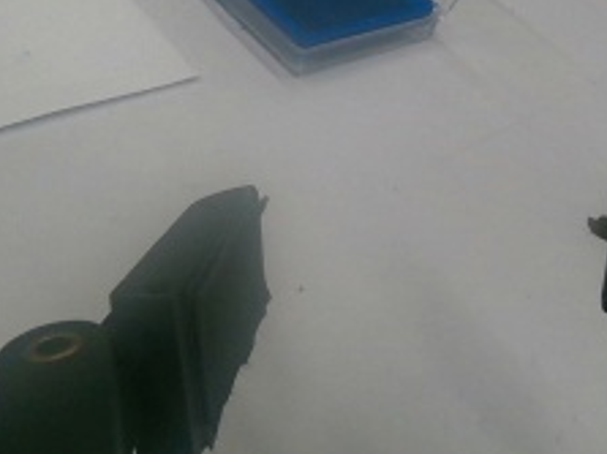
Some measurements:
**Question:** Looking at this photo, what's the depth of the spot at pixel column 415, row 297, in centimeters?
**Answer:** About 19 centimeters.

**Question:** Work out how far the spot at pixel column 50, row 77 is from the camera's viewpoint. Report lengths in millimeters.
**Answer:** About 219 millimeters.

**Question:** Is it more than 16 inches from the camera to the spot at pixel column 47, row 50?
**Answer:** No.

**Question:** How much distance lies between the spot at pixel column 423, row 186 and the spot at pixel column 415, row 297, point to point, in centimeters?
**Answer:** About 5 centimeters.

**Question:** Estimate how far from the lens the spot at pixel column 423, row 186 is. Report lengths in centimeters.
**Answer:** About 22 centimeters.

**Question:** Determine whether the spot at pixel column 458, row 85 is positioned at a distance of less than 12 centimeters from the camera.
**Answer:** No.

